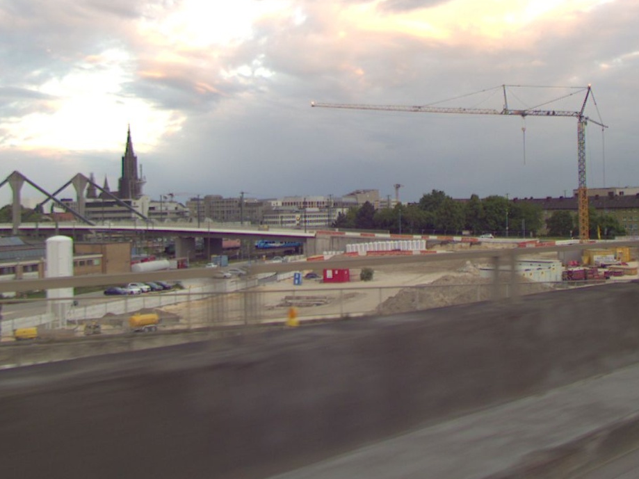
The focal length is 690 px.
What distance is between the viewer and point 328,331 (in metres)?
19.8

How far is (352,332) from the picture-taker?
20.3m

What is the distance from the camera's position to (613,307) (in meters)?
5.69

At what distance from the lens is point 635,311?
5.90 meters

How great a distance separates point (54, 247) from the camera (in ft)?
215

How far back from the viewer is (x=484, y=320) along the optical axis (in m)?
24.6
